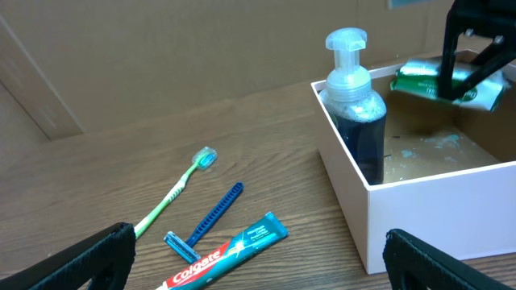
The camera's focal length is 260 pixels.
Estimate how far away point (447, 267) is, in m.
0.066
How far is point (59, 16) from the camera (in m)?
0.477
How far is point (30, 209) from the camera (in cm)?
41.9
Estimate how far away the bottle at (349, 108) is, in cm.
24.1
